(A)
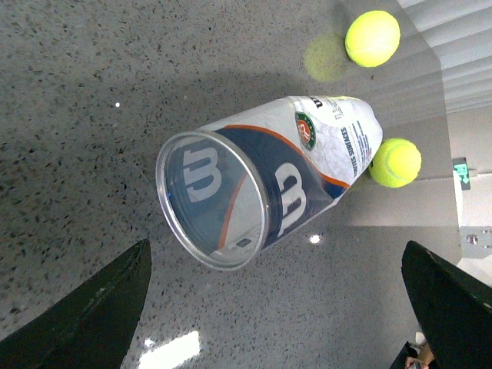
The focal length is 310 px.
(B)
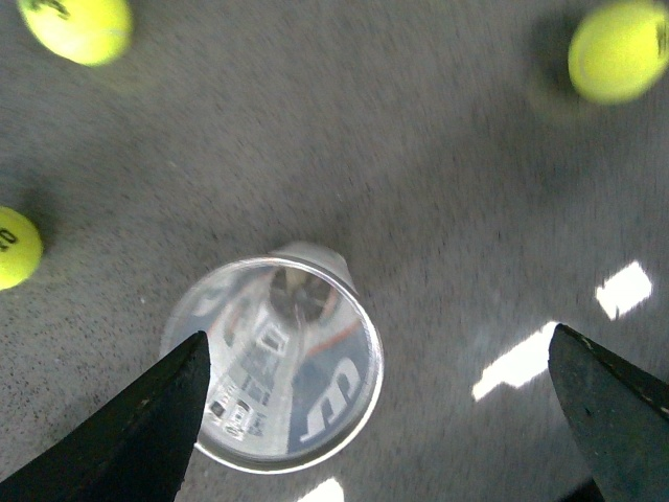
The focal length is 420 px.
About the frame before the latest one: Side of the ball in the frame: right.
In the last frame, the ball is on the left.
